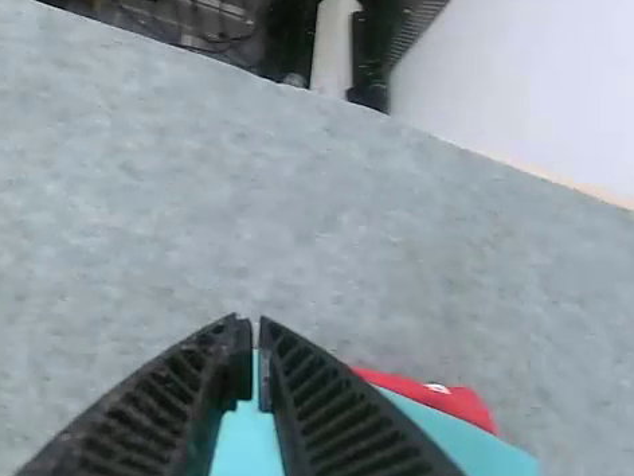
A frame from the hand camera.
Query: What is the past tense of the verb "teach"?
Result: Taught
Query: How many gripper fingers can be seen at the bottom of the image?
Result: There are two gripper fingers.
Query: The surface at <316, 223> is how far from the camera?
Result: ~38.7 centimetres
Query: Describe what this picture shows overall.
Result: A broad grey, mottled surface fills most of the view, with a gripper reaching in from the bottom edge. Near the gripper are some brightly coloured items, only partly visible. Past the far edge of the surface there are dark, blurry objects and a large white area.
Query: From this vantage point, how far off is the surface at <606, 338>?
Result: ~43.9 centimetres
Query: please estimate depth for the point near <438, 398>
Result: ~34.8 centimetres
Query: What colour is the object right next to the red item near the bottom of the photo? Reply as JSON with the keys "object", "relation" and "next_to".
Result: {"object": "turquoise item", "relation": "next to", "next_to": "red item"}
